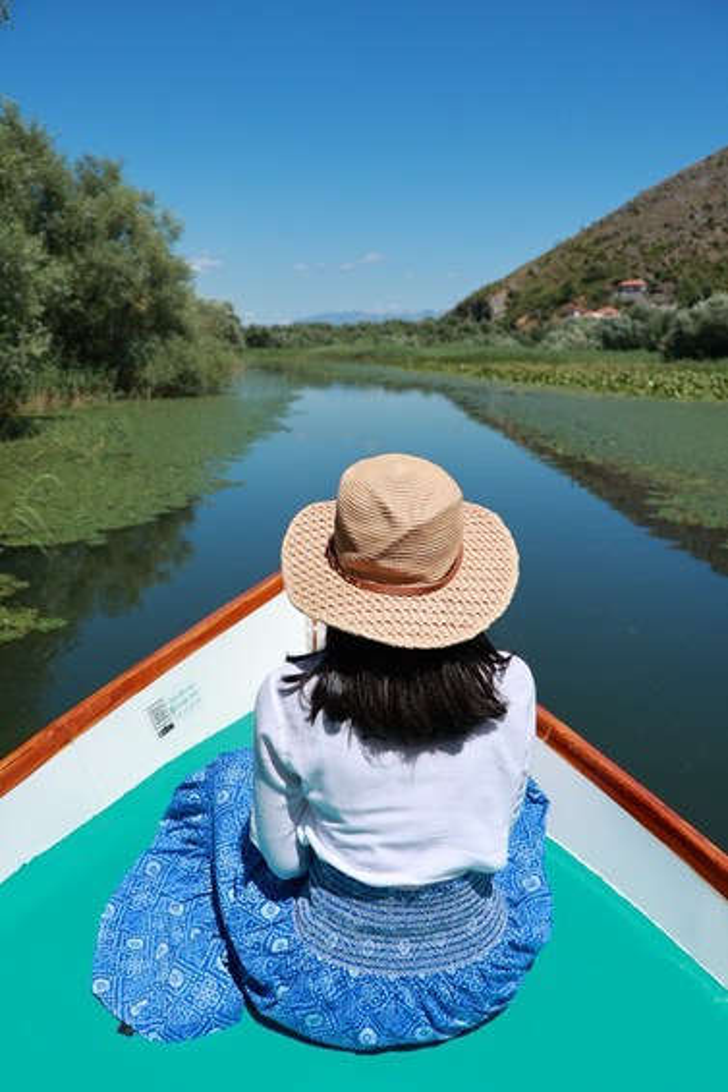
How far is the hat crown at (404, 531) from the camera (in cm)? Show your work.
Edge pixels: (398, 453), (398, 592)
Real size ≈ 19.4 cm
Apparent size = 592 - 453 = 139 px
Focal length ≈ 810 px
Depth = focal length × real size / apparent size = 810 × 19.4 / 139 = 113.1 cm
